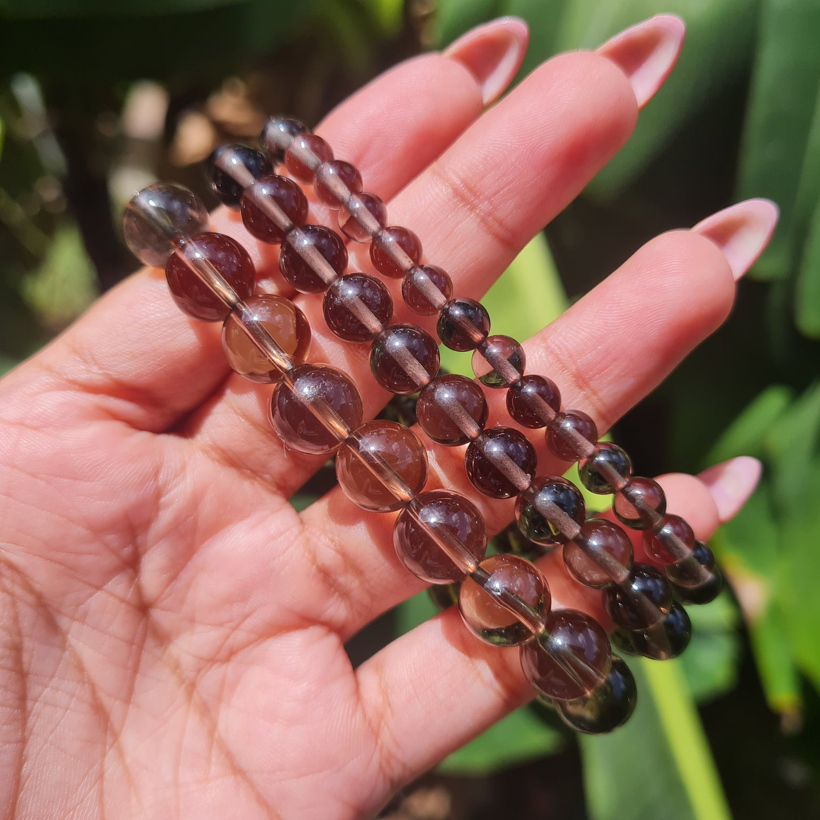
Q: Determine the physical width of the amber colored bead near (436, 530). Use cm. Return JSON.
A: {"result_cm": 1.0}
Q: i need the depth for the strand of beads near (340, 427)
Use cm. Return JSON.
A: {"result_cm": 11.6}
Q: So how long's the strand of beads near (340, 427) (cm)? Return JSON.
A: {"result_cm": 7.9}
